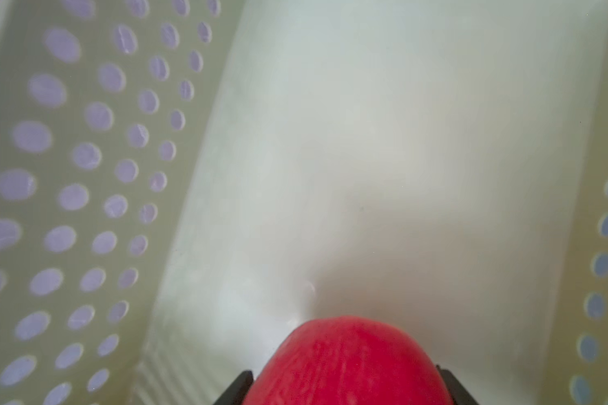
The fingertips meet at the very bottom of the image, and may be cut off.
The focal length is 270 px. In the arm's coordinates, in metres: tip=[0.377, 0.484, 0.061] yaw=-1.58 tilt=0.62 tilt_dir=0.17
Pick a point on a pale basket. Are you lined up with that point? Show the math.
Pale basket: at (89, 159)
Going straight down, the gripper lands at: (347, 385)
Gap right in the image ≈ -0.096 m
Gap up in the image ≈ 0.075 m
Image right, in the arm's axes = (cos(yaw), sin(yaw)) = (cos(-1.58), sin(-1.58)) = (-0.009, -1.000)
Image up, in the arm's axes = (-sin(yaw), cos(yaw)) = (1.000, -0.009)
Move = gap right · image right + gap up · image up = -0.096 · (-0.009, -1.000) + 0.075 · (1.000, -0.009) = (0.076, 0.095) m
Goal = tip + move = (0.377, 0.484) + (0.076, 0.095) = (0.453, 0.579) m
Distance to move = √(0.076² + 0.095²) = 0.122 m
Lined up (within 0.02 m)? 0.122 ≥ 0.02, so no
